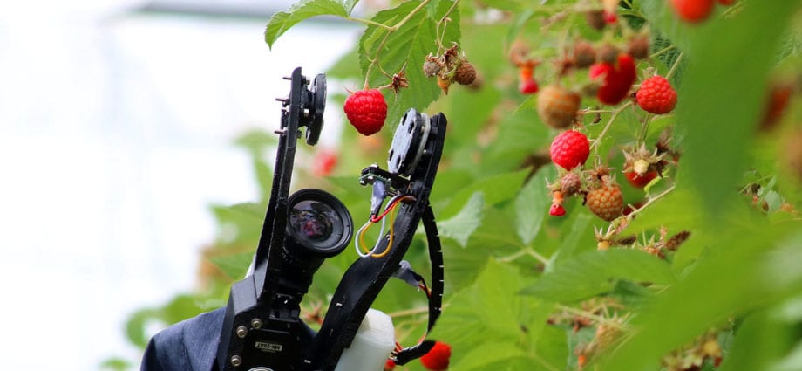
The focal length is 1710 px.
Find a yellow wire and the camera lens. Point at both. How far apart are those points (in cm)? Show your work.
Yellow wire: pixel (390, 231), depth ≈ 85.2 cm
Camera lens: pixel (318, 223), depth ≈ 86.5 cm
Gap in the image plane ≈ 3.7 cm
Depth gap = 86.5 - 85.2 = 1.3 cm
Total distance = √(gap in the image plane² + depth gap²) = √(3.7² + 1.3²) = 3.9 cm
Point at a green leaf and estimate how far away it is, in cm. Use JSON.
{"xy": [598, 275], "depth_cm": 80.1}
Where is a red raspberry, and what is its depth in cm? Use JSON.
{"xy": [615, 79], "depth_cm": 76.3}
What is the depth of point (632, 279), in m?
0.819
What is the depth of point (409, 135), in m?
0.841
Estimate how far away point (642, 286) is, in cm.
82.5
